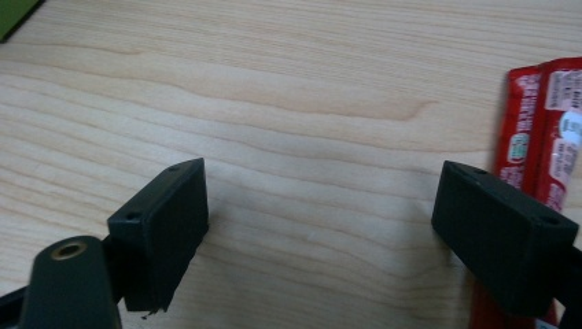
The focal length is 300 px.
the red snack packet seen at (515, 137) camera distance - 0.11 m
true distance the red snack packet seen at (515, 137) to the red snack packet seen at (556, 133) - 0.01 m
